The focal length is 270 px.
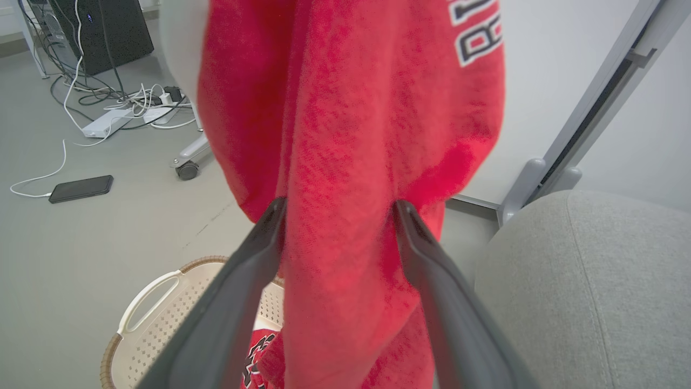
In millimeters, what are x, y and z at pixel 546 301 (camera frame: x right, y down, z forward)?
(223, 121, 282)

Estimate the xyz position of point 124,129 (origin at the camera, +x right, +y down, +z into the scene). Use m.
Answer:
(-0.888, -0.252, 1.041)

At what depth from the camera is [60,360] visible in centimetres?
45.1

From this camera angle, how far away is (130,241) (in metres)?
0.66

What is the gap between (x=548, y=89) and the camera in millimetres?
518

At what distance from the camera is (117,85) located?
4.349 feet

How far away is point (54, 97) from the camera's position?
1.20m

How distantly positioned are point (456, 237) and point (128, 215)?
0.92 metres

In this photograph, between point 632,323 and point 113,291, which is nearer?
point 632,323

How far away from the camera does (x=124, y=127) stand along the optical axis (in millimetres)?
1046

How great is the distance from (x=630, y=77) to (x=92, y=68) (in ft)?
6.92

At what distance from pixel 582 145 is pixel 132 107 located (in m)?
1.61

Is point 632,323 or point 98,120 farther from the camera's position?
point 98,120

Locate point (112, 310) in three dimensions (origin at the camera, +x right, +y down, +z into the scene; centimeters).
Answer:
(-48.6, 25.0, 53.0)

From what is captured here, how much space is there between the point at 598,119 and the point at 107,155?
4.642 ft

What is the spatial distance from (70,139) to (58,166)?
180mm

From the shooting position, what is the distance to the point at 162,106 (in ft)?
3.77

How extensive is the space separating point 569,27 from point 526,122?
0.619 ft

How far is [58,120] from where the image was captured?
1.06 metres

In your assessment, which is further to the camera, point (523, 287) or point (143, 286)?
point (143, 286)

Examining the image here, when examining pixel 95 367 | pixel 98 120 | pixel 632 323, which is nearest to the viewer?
pixel 632 323

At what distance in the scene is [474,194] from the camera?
73.4 cm

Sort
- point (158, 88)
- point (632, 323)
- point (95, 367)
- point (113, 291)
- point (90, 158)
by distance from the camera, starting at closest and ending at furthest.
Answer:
1. point (632, 323)
2. point (95, 367)
3. point (113, 291)
4. point (90, 158)
5. point (158, 88)
